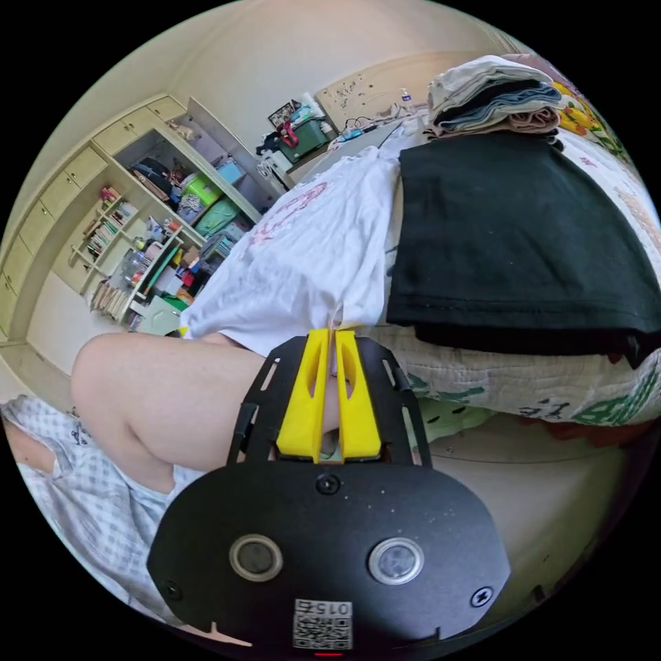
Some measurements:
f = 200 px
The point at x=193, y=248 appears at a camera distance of 2.44m.
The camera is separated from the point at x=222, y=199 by 2.61m.
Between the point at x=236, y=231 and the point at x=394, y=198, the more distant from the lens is the point at x=236, y=231.
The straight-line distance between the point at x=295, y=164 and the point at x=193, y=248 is 2.02m.
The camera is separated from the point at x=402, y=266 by 0.21m.
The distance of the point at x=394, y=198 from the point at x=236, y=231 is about 3.71m.
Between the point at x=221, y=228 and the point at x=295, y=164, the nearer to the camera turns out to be the point at x=295, y=164.
